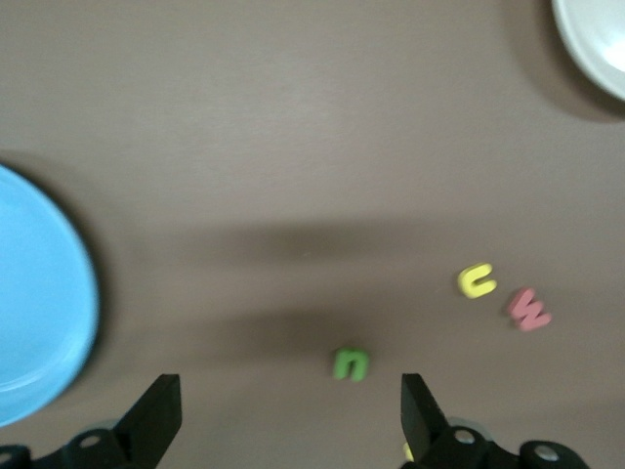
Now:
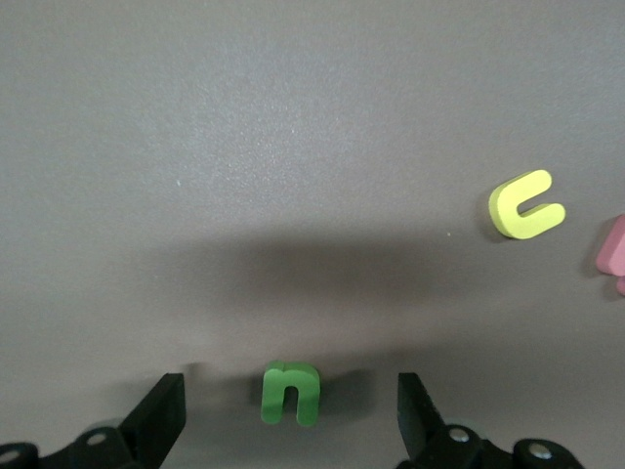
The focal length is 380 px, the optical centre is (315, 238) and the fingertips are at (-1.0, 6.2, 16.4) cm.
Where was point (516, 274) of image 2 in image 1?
[465, 314]
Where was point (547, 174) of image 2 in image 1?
[490, 265]
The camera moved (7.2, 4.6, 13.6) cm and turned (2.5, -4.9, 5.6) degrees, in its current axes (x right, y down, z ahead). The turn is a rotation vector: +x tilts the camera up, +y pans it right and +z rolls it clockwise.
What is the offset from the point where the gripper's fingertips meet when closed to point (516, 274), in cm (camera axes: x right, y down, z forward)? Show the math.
Match in image 1: (465, 314)
Lens distortion: small
Without the rotation = (465, 314) rotated by (-2.5, 4.9, -5.6) degrees = (514, 317)
Parallax in y = 317 − 274 = 43 px
Pixels from centre = 317 − 238 = 79 px
Depth = (focal length × move down − pixels from centre × move ahead) / parallax = (380 × 4.6 − 79 × 13.6) / 43 = (1748 − 1074.4) / 43 = 673.6 / 43 = 15.7 cm
Right of the camera = (x − centre x) × depth / focal length = (516 − 315) × 15.7 / 380 = 8.3 cm
Down from the camera = (y − centre y) × depth / focal length = (274 − 238) × 15.7 / 380 = 1.5 cm
Offset = (right, down, depth) − fingertips = (8.3, 1.5, 15.7) − (-1.0, 6.2, 16.4) = (9.3, -4.7, -0.7) cm
Between the fingers? no
